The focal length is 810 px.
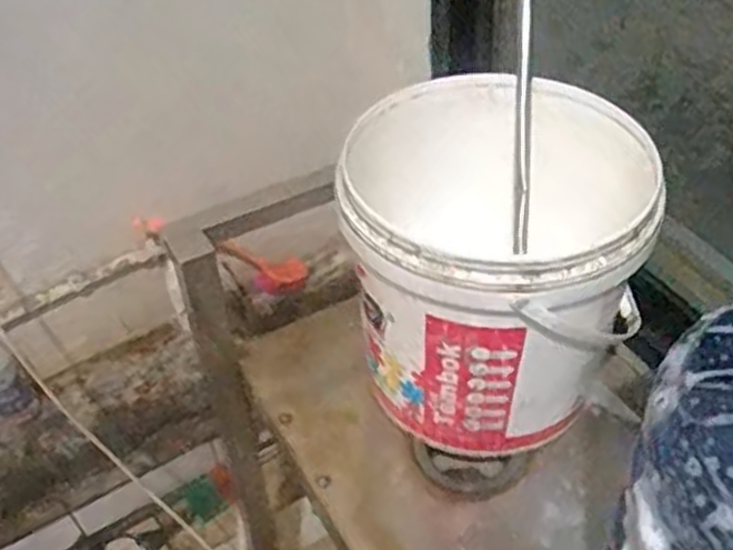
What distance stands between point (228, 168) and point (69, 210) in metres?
0.28

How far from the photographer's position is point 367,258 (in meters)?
0.74

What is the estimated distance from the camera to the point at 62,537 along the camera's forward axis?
1502 mm

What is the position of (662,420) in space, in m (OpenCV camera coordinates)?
(0.188, 0.092, 0.513)

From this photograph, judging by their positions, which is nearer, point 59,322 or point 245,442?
point 59,322

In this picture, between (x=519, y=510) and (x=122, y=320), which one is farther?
(x=122, y=320)

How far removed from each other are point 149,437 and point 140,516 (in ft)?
0.69

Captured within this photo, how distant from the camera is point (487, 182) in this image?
0.90 m

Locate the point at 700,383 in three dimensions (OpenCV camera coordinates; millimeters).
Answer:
(209, 68, 506)

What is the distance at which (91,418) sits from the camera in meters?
1.38

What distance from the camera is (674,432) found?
49.9 centimetres

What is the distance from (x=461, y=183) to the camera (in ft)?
2.94

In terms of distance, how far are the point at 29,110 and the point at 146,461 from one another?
71.3cm

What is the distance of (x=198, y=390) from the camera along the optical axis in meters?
1.50

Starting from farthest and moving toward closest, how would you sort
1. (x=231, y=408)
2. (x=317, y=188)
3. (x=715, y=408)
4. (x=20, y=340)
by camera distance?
(x=231, y=408) → (x=20, y=340) → (x=317, y=188) → (x=715, y=408)

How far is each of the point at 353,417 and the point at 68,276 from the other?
1.822 feet

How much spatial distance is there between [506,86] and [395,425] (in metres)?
0.40

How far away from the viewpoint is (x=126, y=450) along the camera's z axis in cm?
147.3

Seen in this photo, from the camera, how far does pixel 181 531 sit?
1638 mm

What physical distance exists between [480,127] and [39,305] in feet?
2.41

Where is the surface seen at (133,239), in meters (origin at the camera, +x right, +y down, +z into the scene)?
(-0.360, -0.055, 1.253)

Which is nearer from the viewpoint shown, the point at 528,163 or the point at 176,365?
the point at 528,163

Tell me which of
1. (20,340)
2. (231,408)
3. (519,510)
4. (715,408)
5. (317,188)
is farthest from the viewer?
(231,408)
